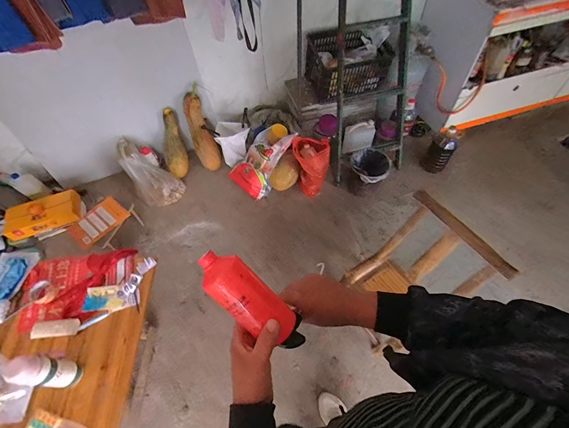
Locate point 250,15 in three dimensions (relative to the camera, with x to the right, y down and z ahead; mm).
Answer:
(-159, -945, 1333)

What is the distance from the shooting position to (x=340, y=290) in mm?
503

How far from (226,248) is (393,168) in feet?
4.05

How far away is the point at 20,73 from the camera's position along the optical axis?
154.7cm

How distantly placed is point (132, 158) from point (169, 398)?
1.40 m

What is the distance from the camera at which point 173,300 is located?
163.7 cm

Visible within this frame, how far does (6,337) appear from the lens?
3.375ft

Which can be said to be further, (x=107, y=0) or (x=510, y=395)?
(x=107, y=0)

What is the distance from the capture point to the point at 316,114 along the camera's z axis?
1897mm

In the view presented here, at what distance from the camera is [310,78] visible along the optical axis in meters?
1.85

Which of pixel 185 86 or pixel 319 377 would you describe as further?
pixel 185 86

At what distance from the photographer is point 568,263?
146.6cm

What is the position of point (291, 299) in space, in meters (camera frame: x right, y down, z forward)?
(0.013, 0.155, 0.510)

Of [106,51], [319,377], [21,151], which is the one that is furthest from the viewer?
[21,151]

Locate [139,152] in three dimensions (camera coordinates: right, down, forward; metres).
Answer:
(-1.007, -0.424, 1.948)

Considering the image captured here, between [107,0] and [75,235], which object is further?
[75,235]

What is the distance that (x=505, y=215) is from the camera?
1.62 meters

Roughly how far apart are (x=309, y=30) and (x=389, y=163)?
0.94 metres

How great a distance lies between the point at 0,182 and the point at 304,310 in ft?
8.06

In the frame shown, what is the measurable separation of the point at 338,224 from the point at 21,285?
161.0cm

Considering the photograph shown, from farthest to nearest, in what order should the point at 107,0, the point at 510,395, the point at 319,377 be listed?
the point at 319,377 → the point at 107,0 → the point at 510,395

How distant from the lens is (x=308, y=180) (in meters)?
1.92

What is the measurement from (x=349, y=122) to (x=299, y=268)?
1.08m
